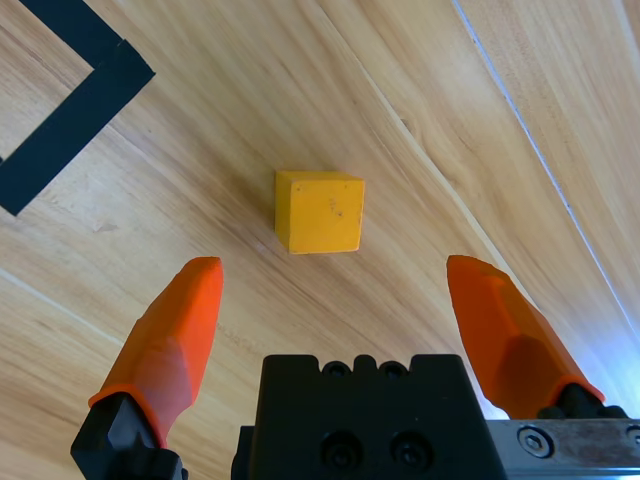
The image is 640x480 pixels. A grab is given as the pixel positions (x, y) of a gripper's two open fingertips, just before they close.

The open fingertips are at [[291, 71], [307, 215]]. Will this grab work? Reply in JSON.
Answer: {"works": false, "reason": "finger_hits_object"}

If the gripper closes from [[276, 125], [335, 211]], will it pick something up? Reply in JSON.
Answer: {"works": false, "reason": "finger_hits_object"}

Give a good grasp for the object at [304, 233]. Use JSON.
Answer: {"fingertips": [[239, 214], [375, 197]]}

